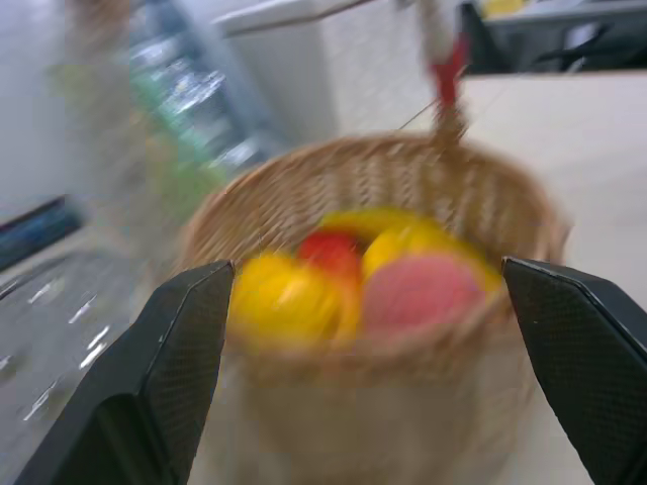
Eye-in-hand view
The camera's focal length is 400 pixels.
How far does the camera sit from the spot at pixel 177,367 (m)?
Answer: approximately 0.066 m
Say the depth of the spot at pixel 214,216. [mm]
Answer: approximately 242 mm
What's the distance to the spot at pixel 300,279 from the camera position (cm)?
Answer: approximately 21.0 cm
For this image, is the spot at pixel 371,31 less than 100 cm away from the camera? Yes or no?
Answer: yes
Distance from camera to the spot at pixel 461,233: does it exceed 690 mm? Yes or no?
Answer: no
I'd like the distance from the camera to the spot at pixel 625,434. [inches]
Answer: approximately 2.4 in
